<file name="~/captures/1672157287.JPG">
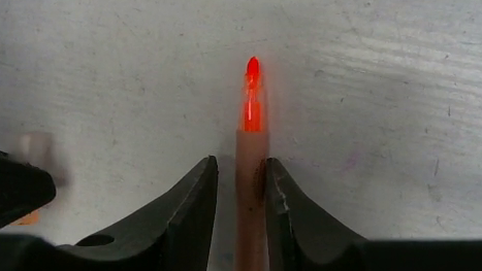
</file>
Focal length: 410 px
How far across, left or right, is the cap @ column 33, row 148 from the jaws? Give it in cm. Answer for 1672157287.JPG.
9.5 cm to the left
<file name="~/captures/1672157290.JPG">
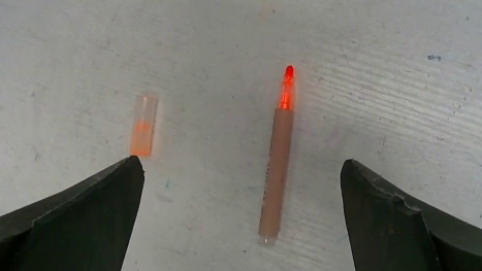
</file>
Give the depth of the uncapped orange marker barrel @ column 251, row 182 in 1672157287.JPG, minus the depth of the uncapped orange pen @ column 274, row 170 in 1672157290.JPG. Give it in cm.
-8.9 cm
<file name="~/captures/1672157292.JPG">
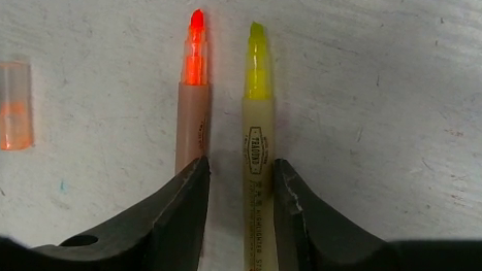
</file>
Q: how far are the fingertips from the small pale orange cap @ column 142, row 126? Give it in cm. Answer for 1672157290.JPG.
about 13.4 cm
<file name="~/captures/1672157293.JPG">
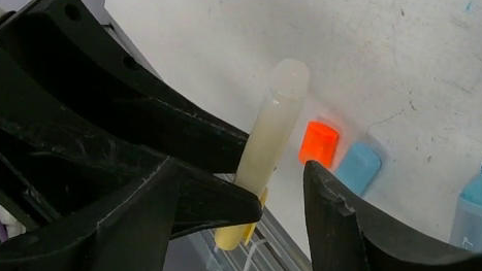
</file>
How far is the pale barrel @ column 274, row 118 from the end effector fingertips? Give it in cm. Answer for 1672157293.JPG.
about 2.3 cm
